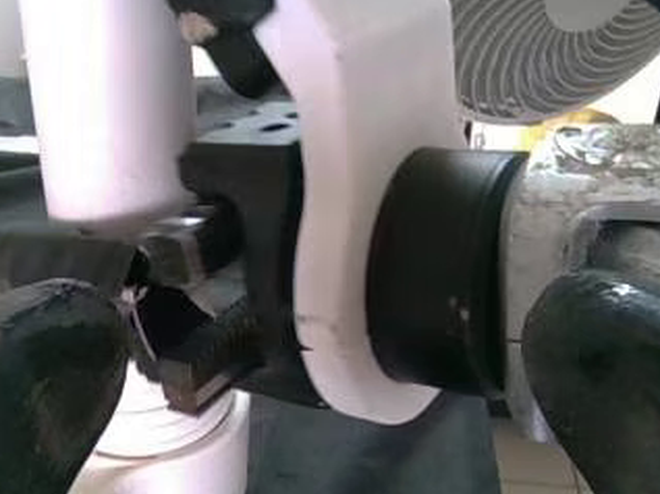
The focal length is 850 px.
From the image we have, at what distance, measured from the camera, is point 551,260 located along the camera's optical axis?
0.438ft

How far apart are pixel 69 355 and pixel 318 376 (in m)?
0.074

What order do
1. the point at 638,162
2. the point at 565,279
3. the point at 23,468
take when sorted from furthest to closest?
the point at 638,162 → the point at 565,279 → the point at 23,468

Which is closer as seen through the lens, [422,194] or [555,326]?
[555,326]

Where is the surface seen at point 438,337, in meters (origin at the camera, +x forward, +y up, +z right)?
(0.142, -0.015, 0.018)

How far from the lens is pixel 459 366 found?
0.143 m

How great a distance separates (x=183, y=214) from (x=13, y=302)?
3.18 inches

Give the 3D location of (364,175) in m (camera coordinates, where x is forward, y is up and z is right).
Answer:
(0.144, 0.012, 0.005)

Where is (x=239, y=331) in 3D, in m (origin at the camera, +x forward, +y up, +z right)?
(0.159, -0.016, -0.017)

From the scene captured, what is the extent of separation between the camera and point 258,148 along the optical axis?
152 mm

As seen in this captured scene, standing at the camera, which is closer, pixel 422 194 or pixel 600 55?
pixel 422 194

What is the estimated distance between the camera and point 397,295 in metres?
0.145

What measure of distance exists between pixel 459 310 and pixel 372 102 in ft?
0.122

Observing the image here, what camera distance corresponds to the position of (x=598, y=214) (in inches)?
5.14

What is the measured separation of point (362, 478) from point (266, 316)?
166 mm

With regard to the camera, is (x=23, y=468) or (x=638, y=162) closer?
(x=23, y=468)

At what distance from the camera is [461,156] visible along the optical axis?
0.489ft

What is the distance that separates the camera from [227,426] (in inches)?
10.23

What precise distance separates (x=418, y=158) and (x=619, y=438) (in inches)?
3.01

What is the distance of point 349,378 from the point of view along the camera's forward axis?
0.153 metres

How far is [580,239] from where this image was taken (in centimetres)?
13.1

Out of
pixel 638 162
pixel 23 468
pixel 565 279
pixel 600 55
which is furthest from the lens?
pixel 600 55
